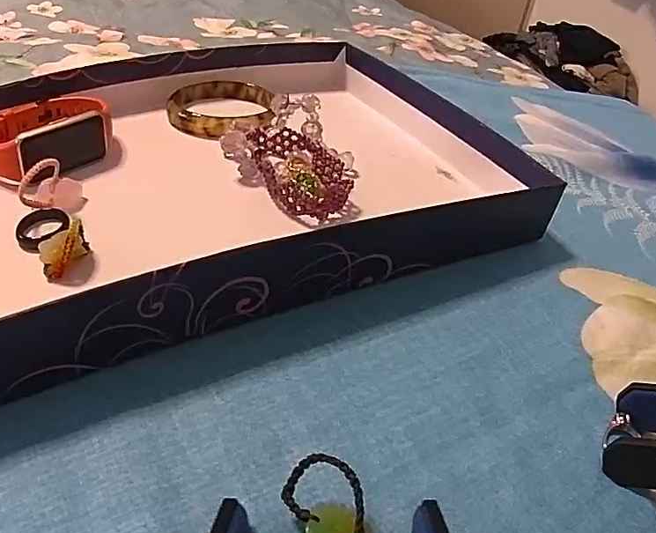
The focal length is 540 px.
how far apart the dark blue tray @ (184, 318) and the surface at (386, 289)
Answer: ~75 mm
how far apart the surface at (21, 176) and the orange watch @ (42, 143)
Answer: ~17 mm
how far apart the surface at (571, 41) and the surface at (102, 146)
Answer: ~1703 mm
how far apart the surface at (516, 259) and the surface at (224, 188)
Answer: ~128 mm
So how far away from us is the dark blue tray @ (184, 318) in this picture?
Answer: ~154 mm
